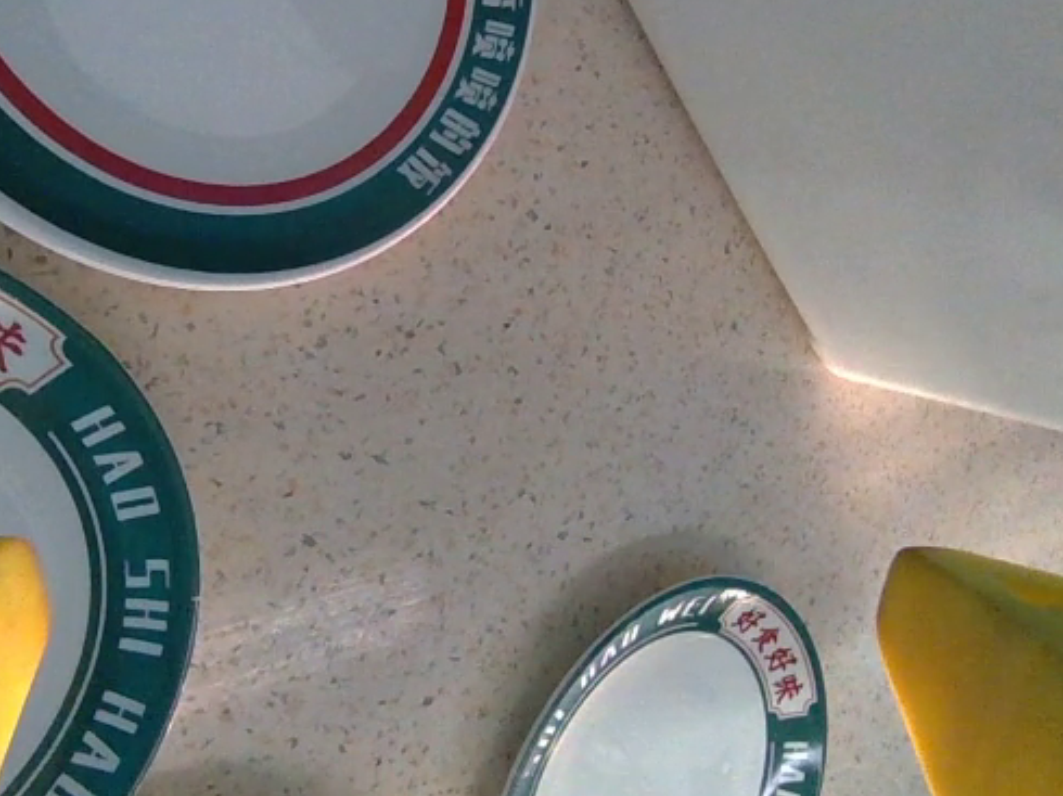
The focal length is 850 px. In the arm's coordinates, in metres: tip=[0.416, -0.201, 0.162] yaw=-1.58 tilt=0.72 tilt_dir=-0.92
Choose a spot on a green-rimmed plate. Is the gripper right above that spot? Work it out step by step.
Green-rimmed plate: at (695, 703)
Spot straight below the gripper: (158, 402)
Error right in the picture ~ 0.212 m
Error up in the picture ~ -0.150 m
Picture right, in the arm's axes = (cos(yaw), sin(yaw)) = (cos(-1.58), sin(-1.58)) = (-0.009, -1.000)
Picture up, in the arm's axes = (-sin(yaw), cos(yaw)) = (1.000, -0.009)
Move = error right * picture right + error up * picture up = 0.212 * (-0.009, -1.000) + (-0.150) * (1.000, -0.009) = (-0.152, -0.211) m
New position = tip + move = (0.416, -0.201) + (-0.152, -0.211) = (0.264, -0.412) m
Distance to move = sqrt((-0.152)**2 + (-0.211)**2) = 0.260 m
Lined up (within 0.02 m)? 0.260 >= 0.02, so no
